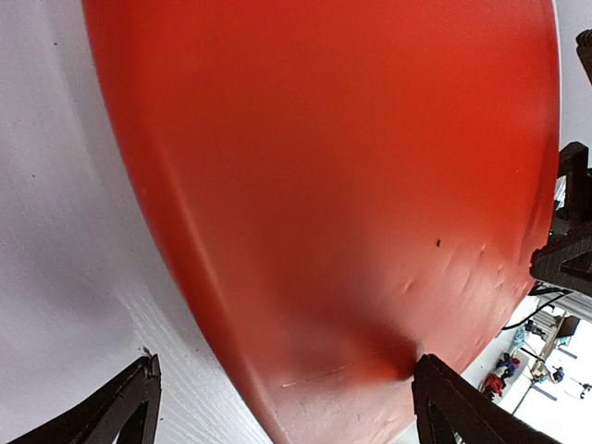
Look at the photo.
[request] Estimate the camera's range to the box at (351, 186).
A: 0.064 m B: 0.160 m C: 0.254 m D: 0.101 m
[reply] D
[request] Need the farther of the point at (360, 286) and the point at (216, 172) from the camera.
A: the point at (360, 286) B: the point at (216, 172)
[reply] A
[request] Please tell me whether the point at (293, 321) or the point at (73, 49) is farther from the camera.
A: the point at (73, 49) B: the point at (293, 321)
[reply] B
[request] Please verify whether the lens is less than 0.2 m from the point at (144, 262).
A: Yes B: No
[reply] A
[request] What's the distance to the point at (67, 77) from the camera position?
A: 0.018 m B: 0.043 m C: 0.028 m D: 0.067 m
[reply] D
